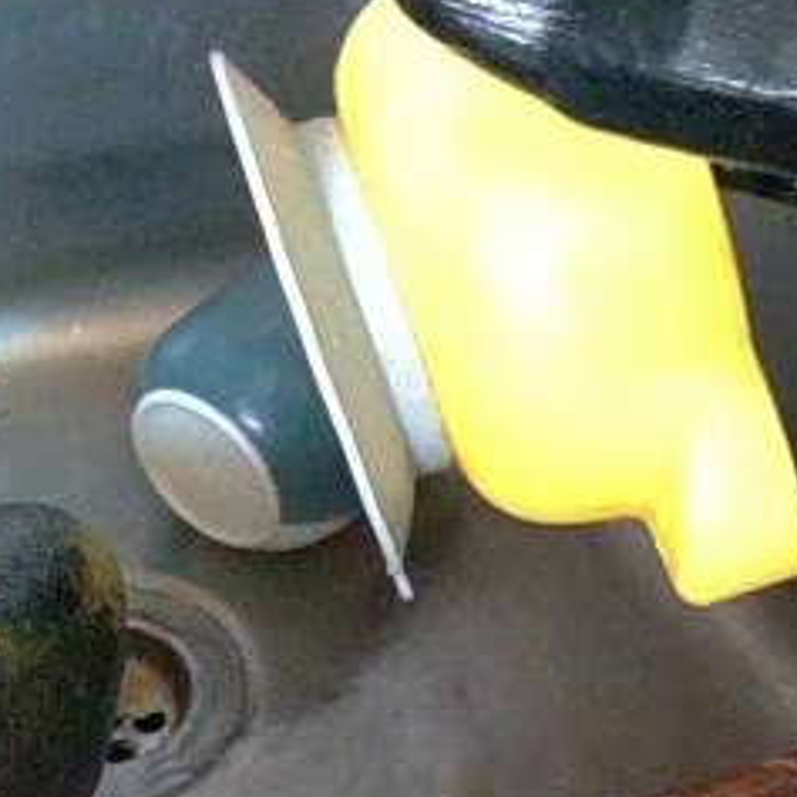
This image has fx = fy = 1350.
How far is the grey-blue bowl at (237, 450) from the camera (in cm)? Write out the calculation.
True size ≈ 7.3 cm
Opposite edges: (185, 317), (276, 549)
Size in pixels = √((276 - 185)² + (549 - 317)²) = 249 px
Depth = focal length × true size / size in pixels = 1350 × 7.3 / 249 = 39.6 cm
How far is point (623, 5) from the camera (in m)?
0.158
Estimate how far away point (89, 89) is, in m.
0.415
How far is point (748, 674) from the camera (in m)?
0.412
